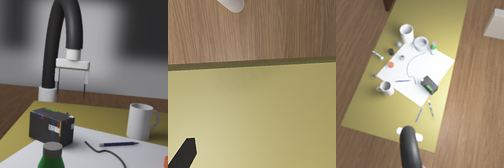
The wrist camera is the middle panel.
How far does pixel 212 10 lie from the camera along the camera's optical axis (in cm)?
92.0

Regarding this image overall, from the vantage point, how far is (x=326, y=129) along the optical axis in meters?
0.158

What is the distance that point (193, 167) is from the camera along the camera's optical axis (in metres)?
0.175

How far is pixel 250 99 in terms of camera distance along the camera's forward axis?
154 millimetres

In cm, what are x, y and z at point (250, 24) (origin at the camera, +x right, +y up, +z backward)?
(-0.6, 30.6, -92.5)

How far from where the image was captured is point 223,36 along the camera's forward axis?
949 mm

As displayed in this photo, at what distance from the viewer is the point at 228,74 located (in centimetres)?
14.9

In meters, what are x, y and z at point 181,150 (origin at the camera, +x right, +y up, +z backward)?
(-0.039, -0.037, -0.101)

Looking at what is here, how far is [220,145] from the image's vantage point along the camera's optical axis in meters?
0.167

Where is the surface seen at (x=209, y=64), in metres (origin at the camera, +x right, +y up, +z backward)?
(-0.036, 0.016, -0.156)

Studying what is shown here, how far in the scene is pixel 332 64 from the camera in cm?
14.2

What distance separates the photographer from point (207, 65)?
0.154 metres
